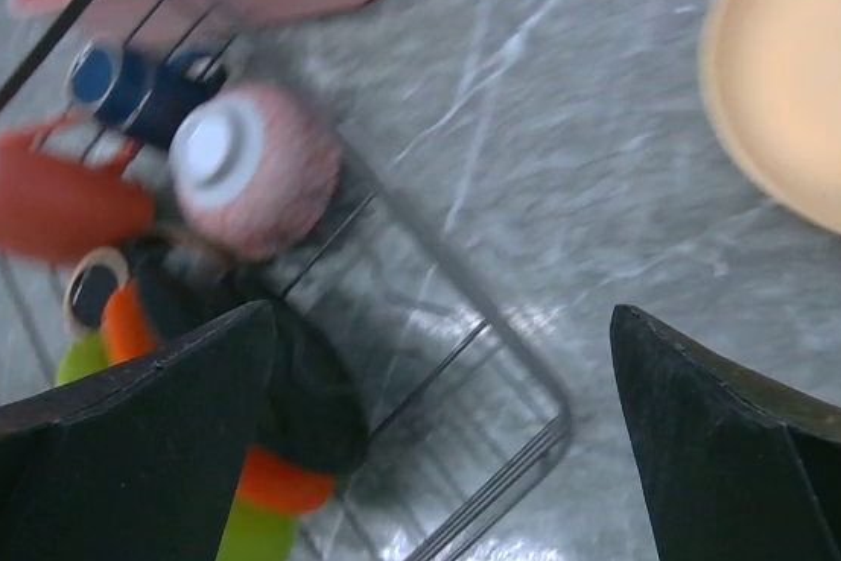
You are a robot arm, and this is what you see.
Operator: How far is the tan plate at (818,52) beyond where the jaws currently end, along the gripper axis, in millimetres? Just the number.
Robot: 188
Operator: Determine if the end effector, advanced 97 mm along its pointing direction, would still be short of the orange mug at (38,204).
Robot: Yes
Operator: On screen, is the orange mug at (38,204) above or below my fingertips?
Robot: Above
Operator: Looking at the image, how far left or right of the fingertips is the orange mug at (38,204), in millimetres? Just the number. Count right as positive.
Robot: -258
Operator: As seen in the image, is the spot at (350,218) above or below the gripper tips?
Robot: Above
